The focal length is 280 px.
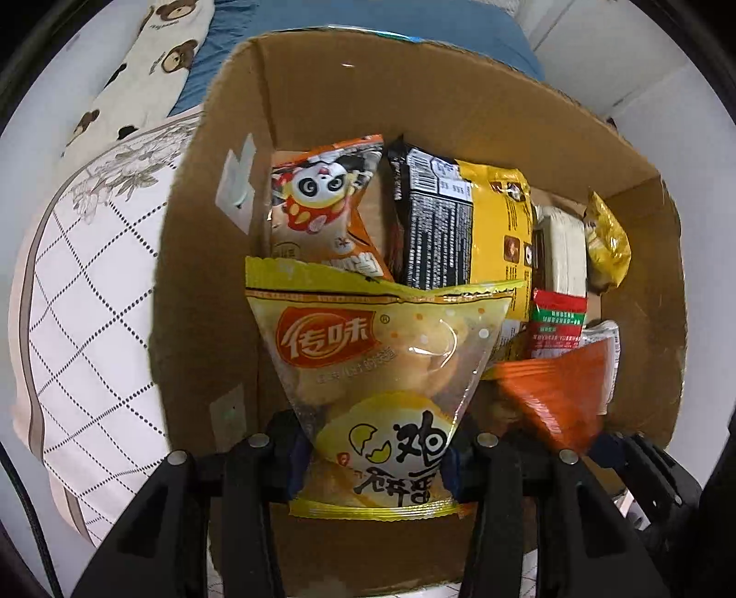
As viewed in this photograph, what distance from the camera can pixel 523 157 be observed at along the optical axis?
168 millimetres

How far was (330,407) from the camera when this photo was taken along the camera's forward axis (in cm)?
7.9

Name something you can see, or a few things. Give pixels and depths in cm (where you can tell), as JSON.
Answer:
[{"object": "quilted white cover", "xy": [83, 285]}, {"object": "panda packet", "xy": [322, 203], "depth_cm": 14.7}, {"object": "small yellow pouch", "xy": [607, 244], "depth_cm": 17.0}, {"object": "black-and-yellow pack", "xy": [460, 221], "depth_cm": 15.9}, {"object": "yellow bag", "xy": [382, 368], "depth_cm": 7.8}, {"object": "bear-print pillow", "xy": [152, 69]}]

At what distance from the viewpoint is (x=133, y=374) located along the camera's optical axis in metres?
0.147

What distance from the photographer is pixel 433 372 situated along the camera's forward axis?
7.8 cm

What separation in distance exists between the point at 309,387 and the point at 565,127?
0.211m

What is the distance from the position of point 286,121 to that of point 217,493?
190 mm

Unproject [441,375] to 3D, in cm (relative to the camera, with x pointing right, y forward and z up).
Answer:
(2.0, 7.9, -1.8)

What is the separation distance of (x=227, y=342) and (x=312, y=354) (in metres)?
0.067

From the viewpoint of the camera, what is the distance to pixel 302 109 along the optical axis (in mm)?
133

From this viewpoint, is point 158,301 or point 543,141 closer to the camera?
point 158,301

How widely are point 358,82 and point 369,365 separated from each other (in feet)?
0.462

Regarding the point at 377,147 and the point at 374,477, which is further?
the point at 377,147

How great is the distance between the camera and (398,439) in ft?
0.257

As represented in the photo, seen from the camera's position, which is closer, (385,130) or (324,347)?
(324,347)

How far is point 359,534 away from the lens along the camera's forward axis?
11.4 cm

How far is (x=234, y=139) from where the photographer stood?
0.335 ft

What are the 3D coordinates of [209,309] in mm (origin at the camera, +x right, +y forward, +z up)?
(-67, 103, 1)
